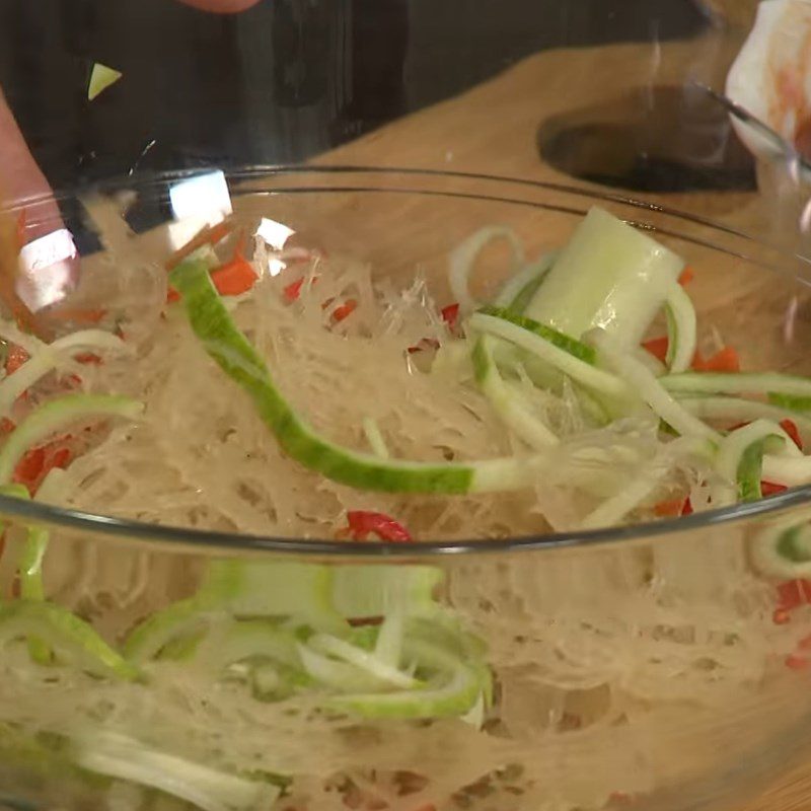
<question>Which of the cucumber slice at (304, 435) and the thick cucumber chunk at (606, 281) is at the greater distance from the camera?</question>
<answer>the thick cucumber chunk</answer>
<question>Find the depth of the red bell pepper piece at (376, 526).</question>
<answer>15.1 inches</answer>
